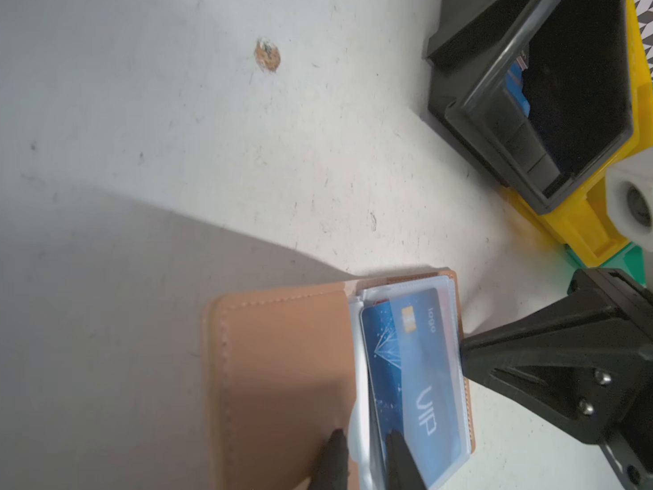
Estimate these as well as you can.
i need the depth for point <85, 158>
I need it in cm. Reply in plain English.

The distance from the camera to point <85, 158> is 9 cm.

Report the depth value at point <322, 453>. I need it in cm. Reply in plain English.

Judging by eye, point <322, 453> is 9 cm from the camera.

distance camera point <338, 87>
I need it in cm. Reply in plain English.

The estimated depth of point <338, 87> from the camera is 15 cm.

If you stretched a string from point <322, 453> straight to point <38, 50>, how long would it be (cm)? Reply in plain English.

The Euclidean distance from point <322, 453> to point <38, 50> measures 13 cm.

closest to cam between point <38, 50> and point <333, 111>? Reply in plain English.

Weighing point <38, 50> against point <333, 111> for camera distance, the nearer is point <38, 50>.

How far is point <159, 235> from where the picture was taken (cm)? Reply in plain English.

The photo places point <159, 235> at a depth of 10 cm.

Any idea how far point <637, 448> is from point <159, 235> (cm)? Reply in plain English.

The distance of point <637, 448> from point <159, 235> is about 22 cm.

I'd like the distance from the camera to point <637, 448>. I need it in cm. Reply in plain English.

Relative to the camera, point <637, 448> sits at a depth of 12 cm.

